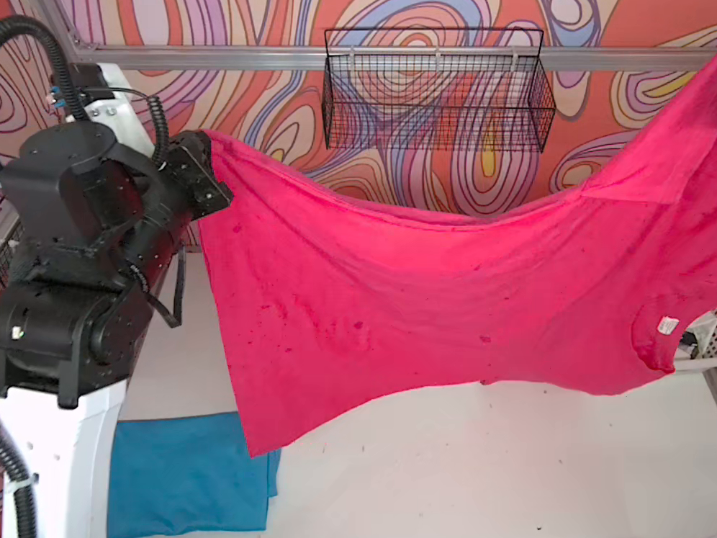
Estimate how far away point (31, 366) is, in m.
0.337
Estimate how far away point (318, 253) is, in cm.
64.5
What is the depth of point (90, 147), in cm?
33.2
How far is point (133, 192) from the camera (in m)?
0.364
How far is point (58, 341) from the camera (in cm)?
33.0
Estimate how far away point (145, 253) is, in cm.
39.4
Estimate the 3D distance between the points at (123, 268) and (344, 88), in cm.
72.9
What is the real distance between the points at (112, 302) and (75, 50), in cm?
77.0
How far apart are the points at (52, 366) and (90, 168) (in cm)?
12.6
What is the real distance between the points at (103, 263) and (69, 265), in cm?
2.9
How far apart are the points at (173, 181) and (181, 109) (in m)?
0.666
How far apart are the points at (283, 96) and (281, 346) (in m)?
0.546
